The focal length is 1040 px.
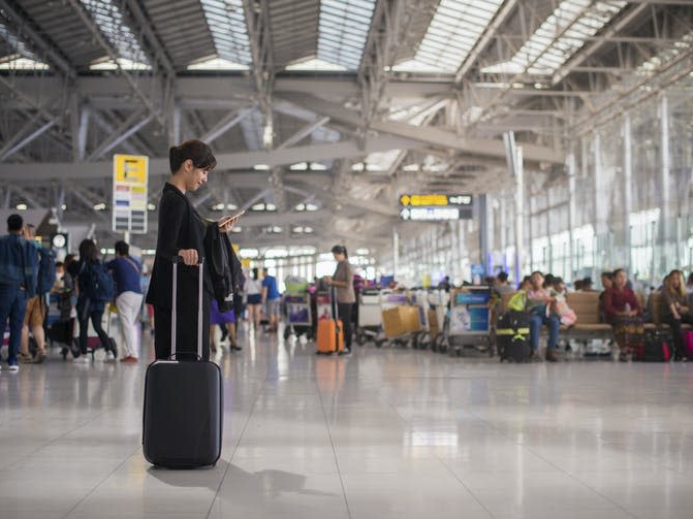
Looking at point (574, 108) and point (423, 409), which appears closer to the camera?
point (423, 409)

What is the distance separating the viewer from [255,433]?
650 cm

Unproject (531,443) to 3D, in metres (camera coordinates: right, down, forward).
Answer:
(1.08, 1.07, 6.05)

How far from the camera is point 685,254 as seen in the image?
20349 mm

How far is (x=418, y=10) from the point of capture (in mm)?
17960

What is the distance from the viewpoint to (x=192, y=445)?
16.7ft

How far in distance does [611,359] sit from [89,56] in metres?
16.1

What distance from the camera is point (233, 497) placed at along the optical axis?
4419 mm

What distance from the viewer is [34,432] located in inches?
255

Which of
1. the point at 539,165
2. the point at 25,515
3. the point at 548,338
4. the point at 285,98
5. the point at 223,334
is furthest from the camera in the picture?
the point at 539,165

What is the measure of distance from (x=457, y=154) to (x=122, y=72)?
13962mm

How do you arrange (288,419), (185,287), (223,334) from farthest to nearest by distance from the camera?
(223,334), (288,419), (185,287)

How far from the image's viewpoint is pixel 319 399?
875 cm

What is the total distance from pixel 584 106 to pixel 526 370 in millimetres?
20280

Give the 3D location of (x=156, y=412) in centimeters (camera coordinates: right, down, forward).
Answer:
(-94, 76, 514)

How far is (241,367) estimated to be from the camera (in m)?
13.1

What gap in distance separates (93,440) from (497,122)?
90.4 ft

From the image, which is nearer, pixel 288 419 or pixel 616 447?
pixel 616 447

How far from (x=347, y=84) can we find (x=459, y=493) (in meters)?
24.8

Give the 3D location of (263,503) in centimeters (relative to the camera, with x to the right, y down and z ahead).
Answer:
(-34, 101, 431)

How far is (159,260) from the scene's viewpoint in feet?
18.1

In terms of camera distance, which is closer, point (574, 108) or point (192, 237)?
point (192, 237)

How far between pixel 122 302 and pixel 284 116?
22203mm
